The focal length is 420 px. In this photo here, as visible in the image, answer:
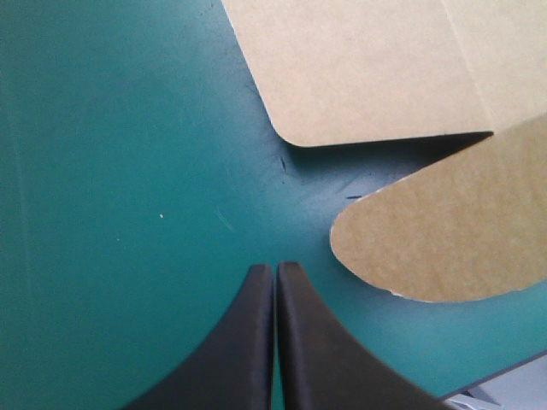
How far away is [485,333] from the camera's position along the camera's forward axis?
0.249m

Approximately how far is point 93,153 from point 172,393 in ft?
0.814

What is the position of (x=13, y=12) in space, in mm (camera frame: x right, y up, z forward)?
(-179, 120, 297)

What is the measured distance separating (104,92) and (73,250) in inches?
4.20

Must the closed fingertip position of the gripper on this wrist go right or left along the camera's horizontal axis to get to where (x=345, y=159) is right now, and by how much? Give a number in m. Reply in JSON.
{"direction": "right", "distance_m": 0.047}

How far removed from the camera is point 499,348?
247 mm

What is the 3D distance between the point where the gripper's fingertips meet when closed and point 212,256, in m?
0.152

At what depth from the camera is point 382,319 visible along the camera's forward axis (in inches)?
10.00

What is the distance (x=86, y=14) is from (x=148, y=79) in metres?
0.065

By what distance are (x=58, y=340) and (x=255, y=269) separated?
0.712ft

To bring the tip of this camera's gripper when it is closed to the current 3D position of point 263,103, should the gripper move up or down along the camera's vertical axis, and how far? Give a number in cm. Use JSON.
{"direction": "up", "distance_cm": 8.4}

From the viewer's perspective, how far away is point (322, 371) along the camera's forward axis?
0.223 feet

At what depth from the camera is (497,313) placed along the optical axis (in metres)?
0.250

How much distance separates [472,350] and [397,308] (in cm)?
4.8

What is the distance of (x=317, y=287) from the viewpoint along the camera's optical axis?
0.850ft

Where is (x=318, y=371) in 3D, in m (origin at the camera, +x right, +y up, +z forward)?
(0.008, -0.030, 0.068)

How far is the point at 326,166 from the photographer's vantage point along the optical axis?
0.881 ft

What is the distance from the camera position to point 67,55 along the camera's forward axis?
0.954 ft

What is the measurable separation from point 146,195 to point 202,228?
0.143ft

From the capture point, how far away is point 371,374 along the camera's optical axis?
0.067 m

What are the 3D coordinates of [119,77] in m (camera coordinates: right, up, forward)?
(-0.102, 0.072, 0.287)

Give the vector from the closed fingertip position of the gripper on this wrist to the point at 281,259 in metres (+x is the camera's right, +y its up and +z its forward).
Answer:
(0.006, -0.015, 0.143)
